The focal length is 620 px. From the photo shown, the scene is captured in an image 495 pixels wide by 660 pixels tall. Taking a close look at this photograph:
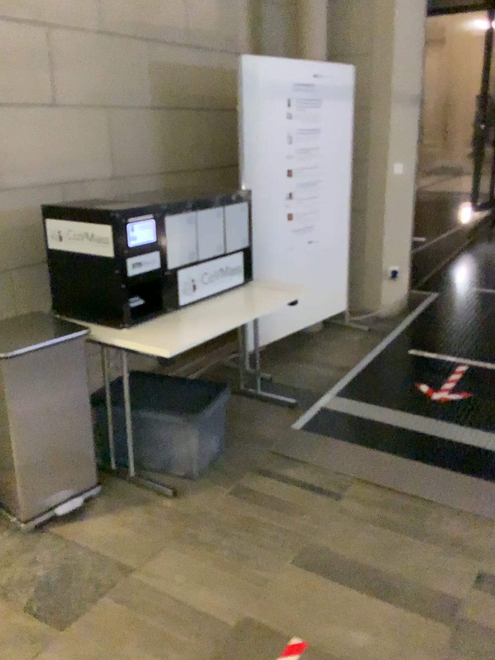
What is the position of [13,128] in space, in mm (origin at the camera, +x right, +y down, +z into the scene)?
(-1144, -983, 3032)

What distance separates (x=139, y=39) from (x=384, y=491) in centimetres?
287

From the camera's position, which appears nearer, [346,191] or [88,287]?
[88,287]

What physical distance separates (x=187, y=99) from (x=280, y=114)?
68 cm

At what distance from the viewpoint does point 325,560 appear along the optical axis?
233 centimetres

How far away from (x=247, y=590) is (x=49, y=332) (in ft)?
5.40

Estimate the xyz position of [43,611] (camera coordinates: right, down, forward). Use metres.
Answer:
(-0.68, 0.93, 2.12)

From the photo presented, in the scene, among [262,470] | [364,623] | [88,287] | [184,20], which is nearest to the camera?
[364,623]

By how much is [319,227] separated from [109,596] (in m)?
2.92

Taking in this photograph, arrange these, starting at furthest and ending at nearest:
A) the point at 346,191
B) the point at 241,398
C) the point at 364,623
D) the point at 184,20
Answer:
the point at 346,191, the point at 184,20, the point at 241,398, the point at 364,623

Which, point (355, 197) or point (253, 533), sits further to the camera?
point (355, 197)

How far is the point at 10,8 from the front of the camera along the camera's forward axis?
2897mm

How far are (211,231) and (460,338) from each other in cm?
208

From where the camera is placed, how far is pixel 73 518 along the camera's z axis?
262cm

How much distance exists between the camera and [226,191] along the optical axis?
451 centimetres

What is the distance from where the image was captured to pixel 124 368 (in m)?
3.18

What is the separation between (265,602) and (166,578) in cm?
37

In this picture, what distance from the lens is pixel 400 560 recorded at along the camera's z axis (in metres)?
2.32

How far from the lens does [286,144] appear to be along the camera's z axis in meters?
4.00

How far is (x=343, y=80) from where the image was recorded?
4266 mm

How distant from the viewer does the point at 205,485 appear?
9.34ft

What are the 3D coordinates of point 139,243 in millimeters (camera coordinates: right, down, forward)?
(-467, -377, 2691)

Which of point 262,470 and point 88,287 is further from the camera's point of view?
point 262,470
